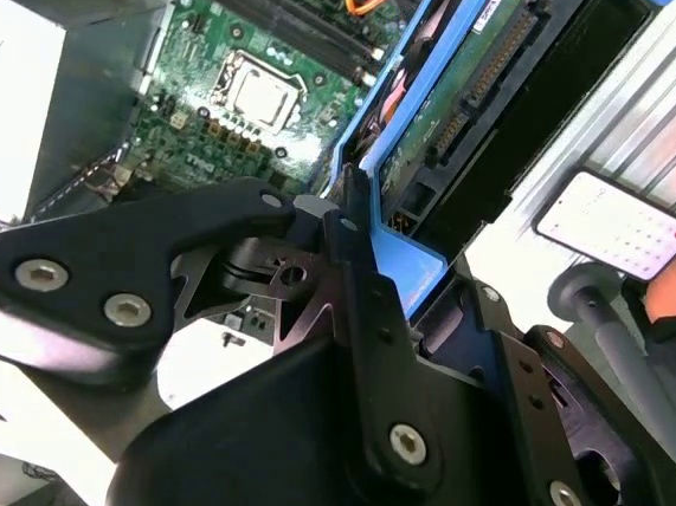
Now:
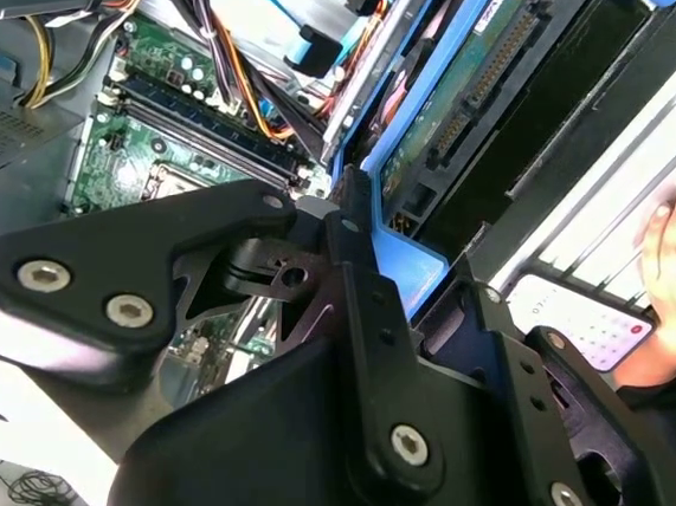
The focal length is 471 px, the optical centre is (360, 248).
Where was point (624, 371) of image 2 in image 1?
[661, 290]
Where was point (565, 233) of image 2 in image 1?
[616, 131]
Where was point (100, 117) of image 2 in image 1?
[183, 0]
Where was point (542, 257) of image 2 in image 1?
[593, 157]
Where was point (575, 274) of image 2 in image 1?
[625, 176]
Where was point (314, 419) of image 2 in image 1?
on the gripper
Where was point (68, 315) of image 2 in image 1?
on the gripper
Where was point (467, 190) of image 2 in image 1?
moved
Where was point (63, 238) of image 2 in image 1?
on the gripper
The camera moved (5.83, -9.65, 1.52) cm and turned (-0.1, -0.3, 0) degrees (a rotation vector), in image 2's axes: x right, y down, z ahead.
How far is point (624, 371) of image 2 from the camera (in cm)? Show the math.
In image 1: (661, 290)
Lens distortion: small
With the camera's turn undone = (661, 290) rotated by (0.1, 0.3, 0) degrees = (664, 289)
Shift in y = 289 − 371 = -82 px
Pixels from centre = 289 − 248 = 41 px
Depth = (focal length × move down − pixels from centre × move ahead) ÷ shift = (471 × (-9.65) − 41 × 1.52) ÷ (-82) = (-4545.15 − 62.32) ÷ (-82) = -4607.47 ÷ (-82) = 56.2 cm
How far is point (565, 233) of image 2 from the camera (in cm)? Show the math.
In image 1: (616, 131)
Lens distortion: small
With the camera's turn undone = (616, 131) rotated by (0.1, 0.3, 0) degrees = (619, 130)
Shift in y = 130 − 233 = -103 px
Pixels from centre = 130 − 248 = -118 px
Depth = (focal length × move down − pixels from centre × move ahead) ÷ shift = (471 × (-9.65) − (-118) × 1.52) ÷ (-103) = (-4545.15 − (-179.36)) ÷ (-103) = -4365.79 ÷ (-103) = 42.4 cm
